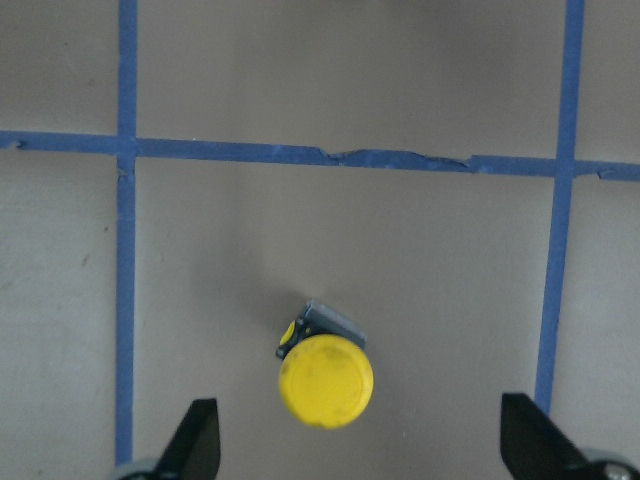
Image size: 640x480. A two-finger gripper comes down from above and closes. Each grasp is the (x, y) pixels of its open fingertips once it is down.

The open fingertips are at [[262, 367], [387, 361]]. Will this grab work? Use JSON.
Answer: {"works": true}

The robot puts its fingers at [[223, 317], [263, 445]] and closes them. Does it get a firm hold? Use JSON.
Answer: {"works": false, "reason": "misses"}

